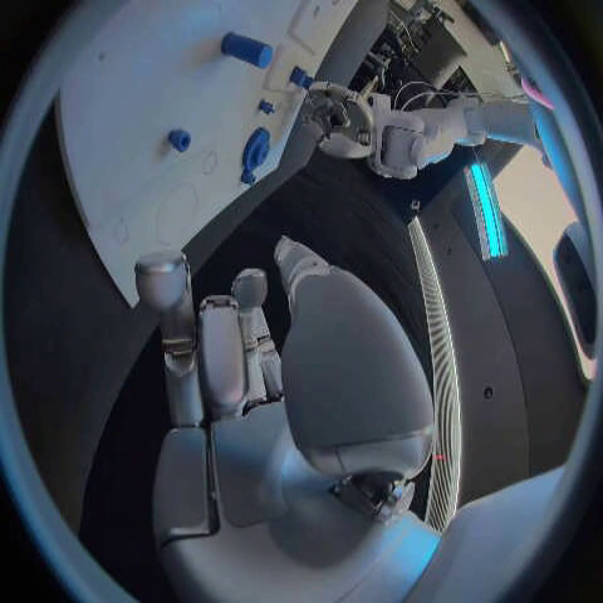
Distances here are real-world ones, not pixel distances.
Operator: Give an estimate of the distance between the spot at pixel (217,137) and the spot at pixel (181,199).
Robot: My estimate is 0.068 m.
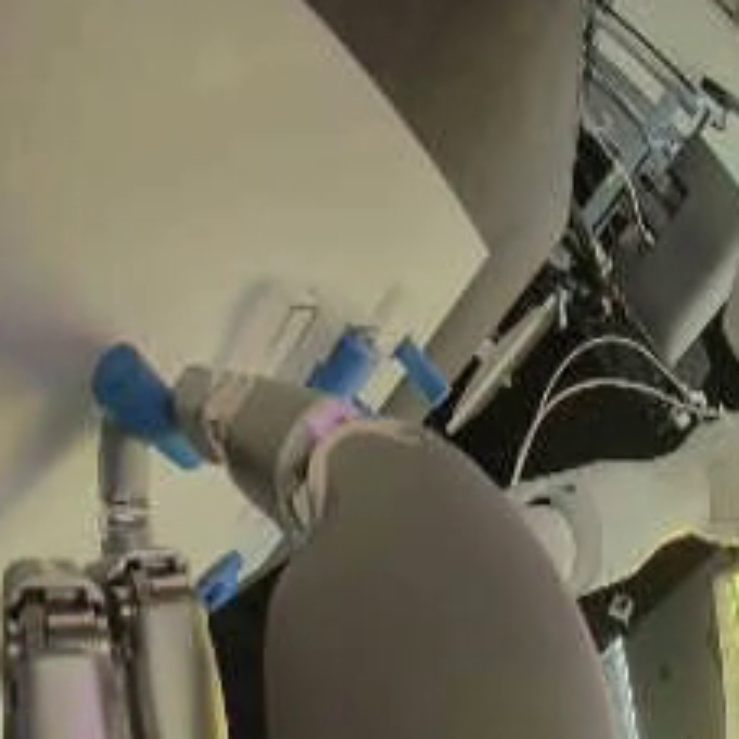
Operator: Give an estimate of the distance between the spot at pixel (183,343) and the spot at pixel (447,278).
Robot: My estimate is 0.233 m.
